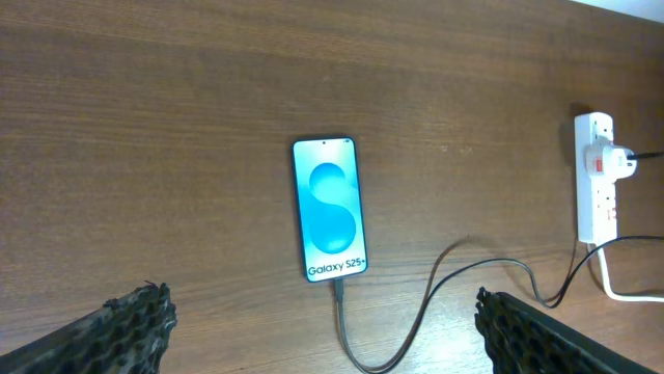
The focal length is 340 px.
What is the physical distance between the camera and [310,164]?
0.375 meters

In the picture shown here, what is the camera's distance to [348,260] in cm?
38.7

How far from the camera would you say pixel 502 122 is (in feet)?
1.615

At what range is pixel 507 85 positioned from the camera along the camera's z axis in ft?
1.635

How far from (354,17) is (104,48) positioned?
273mm

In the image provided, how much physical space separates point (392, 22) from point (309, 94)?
154mm

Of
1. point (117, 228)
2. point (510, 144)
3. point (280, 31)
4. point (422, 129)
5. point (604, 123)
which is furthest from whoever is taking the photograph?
point (604, 123)

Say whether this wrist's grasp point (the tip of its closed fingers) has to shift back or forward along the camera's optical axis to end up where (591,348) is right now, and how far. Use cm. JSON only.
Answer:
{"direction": "back", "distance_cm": 3.2}

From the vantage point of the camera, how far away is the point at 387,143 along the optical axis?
42.2 centimetres

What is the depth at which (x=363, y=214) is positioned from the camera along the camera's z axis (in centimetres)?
40.6

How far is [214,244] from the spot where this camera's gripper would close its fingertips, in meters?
0.279

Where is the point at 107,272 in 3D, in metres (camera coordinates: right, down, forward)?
(-0.210, 0.079, 0.311)

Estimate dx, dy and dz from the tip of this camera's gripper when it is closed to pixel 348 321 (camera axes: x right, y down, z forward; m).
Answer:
(0.019, 0.123, 0.299)

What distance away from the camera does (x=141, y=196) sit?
32.4cm

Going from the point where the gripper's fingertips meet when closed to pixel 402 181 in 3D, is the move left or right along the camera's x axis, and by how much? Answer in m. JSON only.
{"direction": "right", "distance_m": 0.089}

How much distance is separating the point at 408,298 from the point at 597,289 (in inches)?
14.54

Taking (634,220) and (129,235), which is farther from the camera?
(634,220)

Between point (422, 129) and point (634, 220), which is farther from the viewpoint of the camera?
point (634, 220)

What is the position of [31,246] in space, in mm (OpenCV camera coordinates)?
(-264, 52, 292)

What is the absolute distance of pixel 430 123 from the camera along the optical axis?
0.446 metres

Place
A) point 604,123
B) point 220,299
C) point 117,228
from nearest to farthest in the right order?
point 117,228
point 220,299
point 604,123

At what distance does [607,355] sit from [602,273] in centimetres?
64.9

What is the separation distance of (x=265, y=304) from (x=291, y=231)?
8.3 cm

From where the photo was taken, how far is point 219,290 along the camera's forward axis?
34.6cm

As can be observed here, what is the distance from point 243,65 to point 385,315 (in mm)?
333

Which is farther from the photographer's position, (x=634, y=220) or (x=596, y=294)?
(x=634, y=220)

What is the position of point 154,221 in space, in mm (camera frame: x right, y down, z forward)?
(-174, 33, 327)
